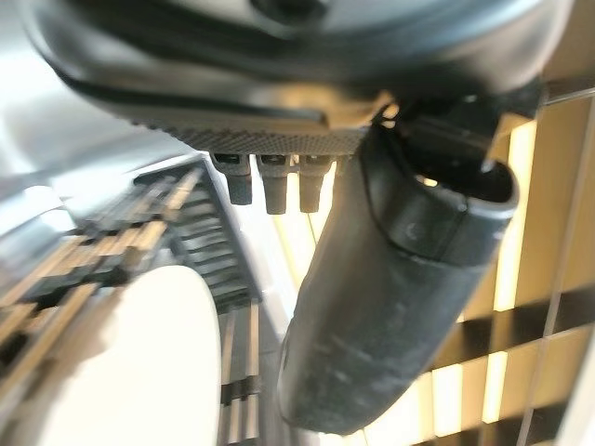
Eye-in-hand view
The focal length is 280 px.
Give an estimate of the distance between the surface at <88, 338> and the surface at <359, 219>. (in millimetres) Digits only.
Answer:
131
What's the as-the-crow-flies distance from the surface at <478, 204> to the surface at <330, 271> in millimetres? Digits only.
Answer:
33
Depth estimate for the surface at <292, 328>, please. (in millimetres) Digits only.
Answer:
94
